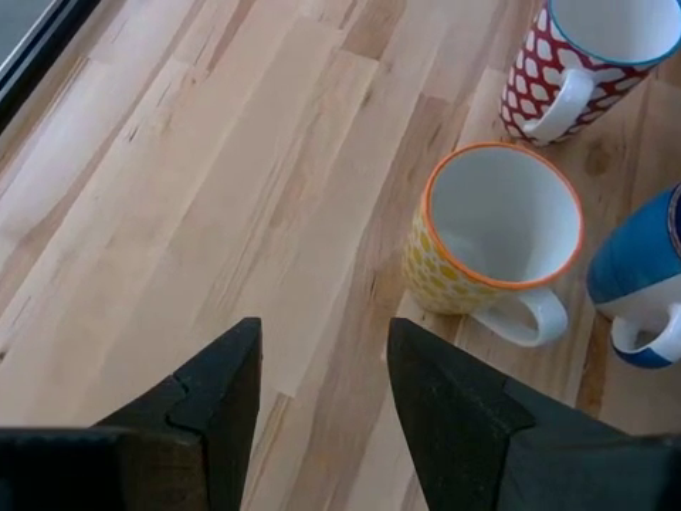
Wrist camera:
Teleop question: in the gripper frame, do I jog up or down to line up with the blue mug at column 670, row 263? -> down
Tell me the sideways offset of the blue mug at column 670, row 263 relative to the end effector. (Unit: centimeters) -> 19.7 centimeters to the right
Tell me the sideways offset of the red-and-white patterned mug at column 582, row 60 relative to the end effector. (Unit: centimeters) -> 16.9 centimeters to the right
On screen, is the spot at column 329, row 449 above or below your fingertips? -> below
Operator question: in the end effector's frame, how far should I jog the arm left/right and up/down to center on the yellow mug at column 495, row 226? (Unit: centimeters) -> 12.8 centimeters to the right and 2.9 centimeters down
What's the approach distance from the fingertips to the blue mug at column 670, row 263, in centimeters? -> 13.7 centimeters
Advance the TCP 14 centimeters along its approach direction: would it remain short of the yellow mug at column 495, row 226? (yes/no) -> yes
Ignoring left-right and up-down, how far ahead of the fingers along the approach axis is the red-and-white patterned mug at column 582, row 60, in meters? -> 0.209 meters
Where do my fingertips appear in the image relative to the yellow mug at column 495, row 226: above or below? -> below
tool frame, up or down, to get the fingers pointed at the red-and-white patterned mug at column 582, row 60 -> up
